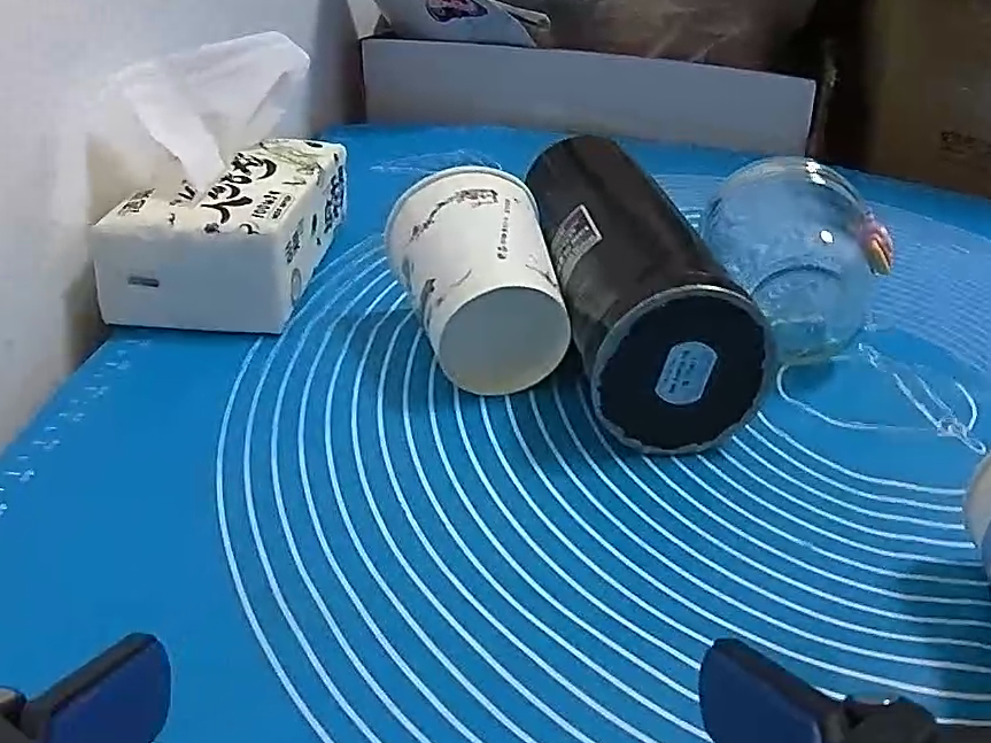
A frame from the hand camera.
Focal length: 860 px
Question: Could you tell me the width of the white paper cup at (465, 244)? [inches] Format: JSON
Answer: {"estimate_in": 2.1}

